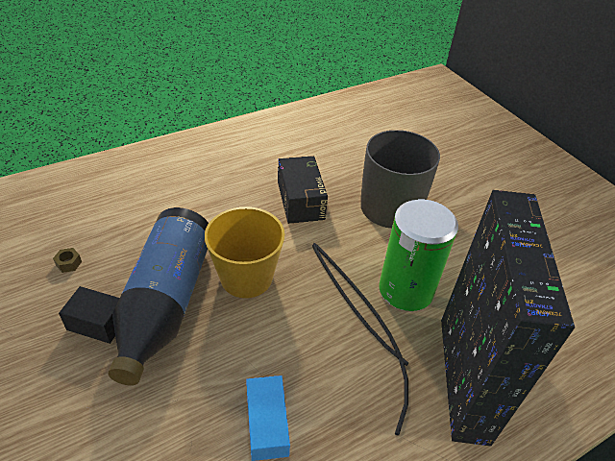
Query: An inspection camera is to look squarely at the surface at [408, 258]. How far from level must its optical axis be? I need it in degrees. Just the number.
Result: 0
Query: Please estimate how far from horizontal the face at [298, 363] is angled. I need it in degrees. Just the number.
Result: 0
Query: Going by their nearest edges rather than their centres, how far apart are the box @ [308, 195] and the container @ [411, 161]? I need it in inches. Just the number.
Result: 2.0
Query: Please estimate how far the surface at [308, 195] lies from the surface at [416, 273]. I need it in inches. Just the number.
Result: 7.4
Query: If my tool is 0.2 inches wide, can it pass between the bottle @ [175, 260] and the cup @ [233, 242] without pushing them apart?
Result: Yep
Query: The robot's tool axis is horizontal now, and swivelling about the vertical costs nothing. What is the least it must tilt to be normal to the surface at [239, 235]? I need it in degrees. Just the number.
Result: 11
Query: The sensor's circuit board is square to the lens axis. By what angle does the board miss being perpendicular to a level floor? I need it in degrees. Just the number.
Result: 45
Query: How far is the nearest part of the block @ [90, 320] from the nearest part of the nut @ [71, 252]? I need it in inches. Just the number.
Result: 2.2
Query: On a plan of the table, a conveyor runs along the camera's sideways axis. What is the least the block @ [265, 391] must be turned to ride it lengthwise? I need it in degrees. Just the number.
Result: 82
